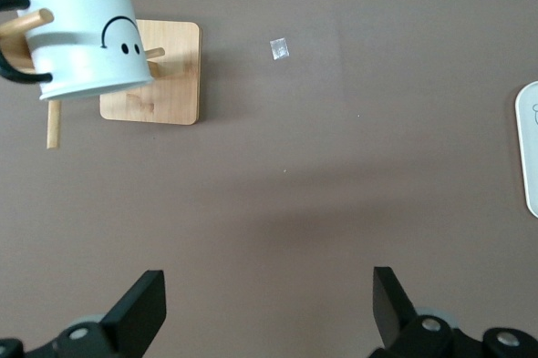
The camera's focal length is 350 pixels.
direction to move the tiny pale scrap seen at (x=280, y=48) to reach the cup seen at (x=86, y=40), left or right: left
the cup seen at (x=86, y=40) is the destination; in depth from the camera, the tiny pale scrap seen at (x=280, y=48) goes closer
